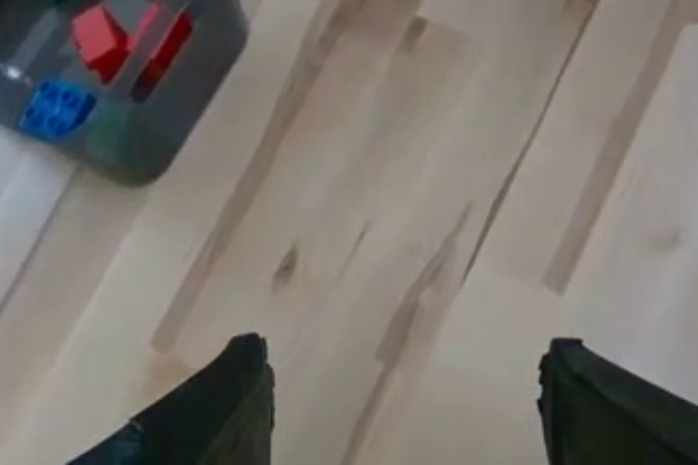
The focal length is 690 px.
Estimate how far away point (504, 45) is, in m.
0.359
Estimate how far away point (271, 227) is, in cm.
35.8
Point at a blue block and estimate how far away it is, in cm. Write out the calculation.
Position in the image: (60, 106)
Edge pixels: (43, 137), (71, 85)
Span in pixels = √((71 − 43)² + (137 − 85)²) = 59 px
Actual span ≈ 3.3 cm
Depth = focal length × actual span ÷ span in pixels = 690 × 3.3 ÷ 59 = 38.6 cm
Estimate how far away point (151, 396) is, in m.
0.347
